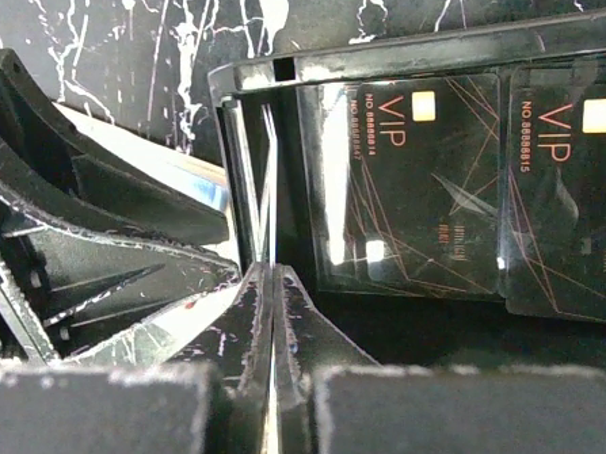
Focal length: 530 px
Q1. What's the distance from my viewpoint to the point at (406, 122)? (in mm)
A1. approx. 210 mm

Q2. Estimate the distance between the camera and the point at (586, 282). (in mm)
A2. approx. 197 mm

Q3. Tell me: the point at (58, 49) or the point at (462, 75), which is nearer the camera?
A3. the point at (462, 75)

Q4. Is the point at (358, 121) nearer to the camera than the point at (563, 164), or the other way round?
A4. the point at (563, 164)

